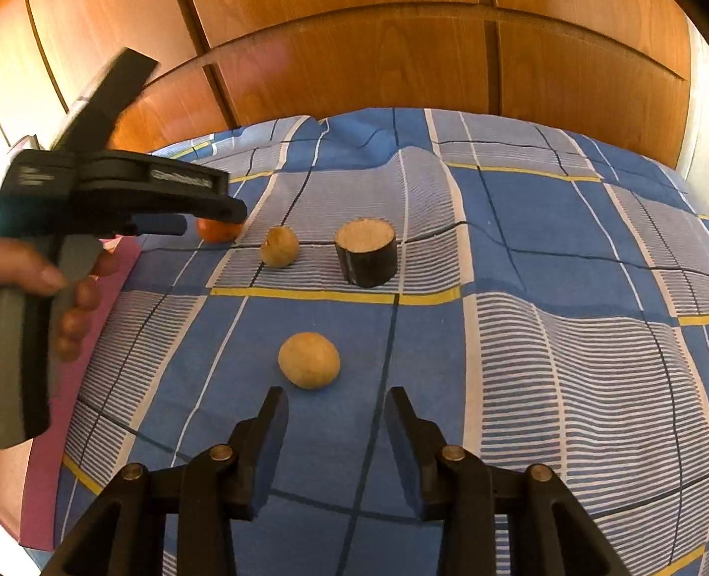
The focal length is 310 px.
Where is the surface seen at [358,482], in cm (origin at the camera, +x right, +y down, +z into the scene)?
(0.3, 7.6, 10.3)

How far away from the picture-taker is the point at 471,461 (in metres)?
0.07

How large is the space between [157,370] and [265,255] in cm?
10.2

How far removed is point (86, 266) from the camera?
4.36 inches

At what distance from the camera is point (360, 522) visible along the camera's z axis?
0.298ft

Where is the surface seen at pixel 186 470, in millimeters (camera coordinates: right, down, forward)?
(-44, 47, 61)

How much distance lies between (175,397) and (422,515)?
143mm

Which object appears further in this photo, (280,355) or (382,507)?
(280,355)

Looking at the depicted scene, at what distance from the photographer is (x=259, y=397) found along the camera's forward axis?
0.14 meters

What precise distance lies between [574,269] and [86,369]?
358 millimetres

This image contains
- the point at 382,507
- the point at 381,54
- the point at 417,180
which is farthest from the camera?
the point at 381,54

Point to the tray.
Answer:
(75, 364)

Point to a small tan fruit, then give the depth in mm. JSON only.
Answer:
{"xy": [279, 246], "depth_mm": 189}

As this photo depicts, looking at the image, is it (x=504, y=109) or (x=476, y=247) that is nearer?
(x=476, y=247)

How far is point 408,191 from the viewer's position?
22.3cm

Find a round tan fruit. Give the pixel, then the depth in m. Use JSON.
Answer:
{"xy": [309, 360], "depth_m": 0.127}

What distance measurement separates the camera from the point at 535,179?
227 mm

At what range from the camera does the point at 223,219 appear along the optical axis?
0.630 feet

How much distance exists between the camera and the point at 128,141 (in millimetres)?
418

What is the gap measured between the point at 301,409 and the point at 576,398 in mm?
126
